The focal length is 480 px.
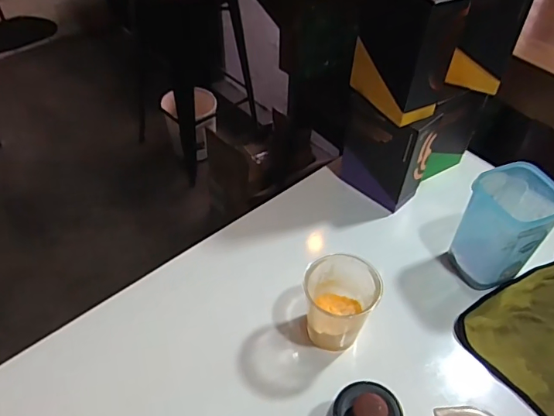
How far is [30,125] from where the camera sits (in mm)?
2095

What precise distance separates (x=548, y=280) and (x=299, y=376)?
1.240 ft

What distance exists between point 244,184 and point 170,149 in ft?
1.732

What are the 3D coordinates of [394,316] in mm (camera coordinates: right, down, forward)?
(158, 146, 625)

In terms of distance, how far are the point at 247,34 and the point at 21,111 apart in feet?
3.344

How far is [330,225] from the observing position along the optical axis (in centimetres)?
74.3

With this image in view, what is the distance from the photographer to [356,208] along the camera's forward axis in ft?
2.474

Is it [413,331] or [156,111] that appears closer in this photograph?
[413,331]

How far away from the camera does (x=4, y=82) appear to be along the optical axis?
2.144m

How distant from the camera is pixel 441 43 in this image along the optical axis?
1.873ft

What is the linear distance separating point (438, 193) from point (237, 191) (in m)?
0.989

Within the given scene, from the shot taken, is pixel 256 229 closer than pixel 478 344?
No

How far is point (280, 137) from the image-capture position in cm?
179.4

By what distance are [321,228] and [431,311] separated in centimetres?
20.3

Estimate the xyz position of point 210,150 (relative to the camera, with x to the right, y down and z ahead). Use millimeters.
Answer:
(-226, -193, 1700)

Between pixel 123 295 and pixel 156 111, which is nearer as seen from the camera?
pixel 123 295

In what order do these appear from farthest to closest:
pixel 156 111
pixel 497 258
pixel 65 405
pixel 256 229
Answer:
pixel 156 111, pixel 256 229, pixel 497 258, pixel 65 405

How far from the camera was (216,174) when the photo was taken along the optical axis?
5.617 ft

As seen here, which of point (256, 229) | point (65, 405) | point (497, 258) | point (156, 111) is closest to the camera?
point (65, 405)

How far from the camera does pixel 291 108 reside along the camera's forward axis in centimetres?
174.7

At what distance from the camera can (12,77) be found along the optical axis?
2.154 meters

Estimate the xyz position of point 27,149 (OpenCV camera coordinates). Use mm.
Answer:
(-1018, -233, 2038)

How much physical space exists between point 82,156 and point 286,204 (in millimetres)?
1535
